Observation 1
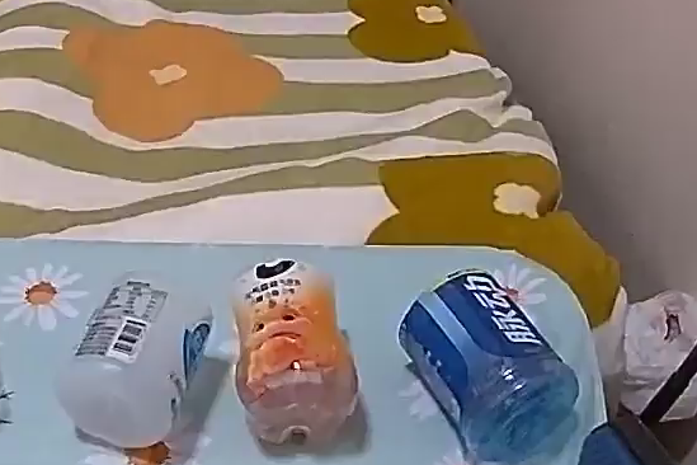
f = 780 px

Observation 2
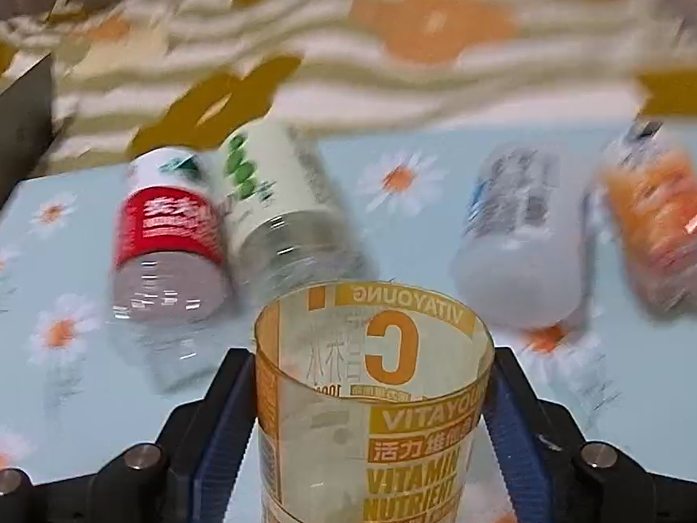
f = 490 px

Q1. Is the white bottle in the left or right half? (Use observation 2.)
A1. Right.

